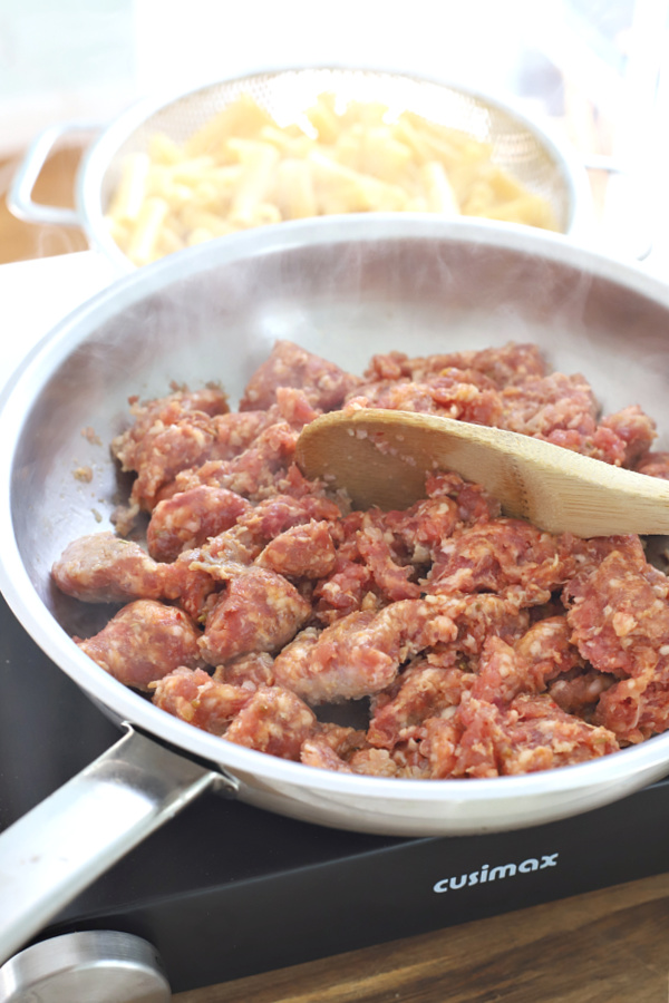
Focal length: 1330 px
Question: Could you figure out which of the point at (339, 665) and the metal colander located at (302, 94) is farther away?
Answer: the metal colander located at (302, 94)

Question: Is the crumbled sausage piece located at (144, 643) nearer the camera than the point at (594, 279), or is it the reverse?
Answer: the crumbled sausage piece located at (144, 643)

Question: The point at (648, 333) — depth? No need to be exact.
Answer: ~533 mm

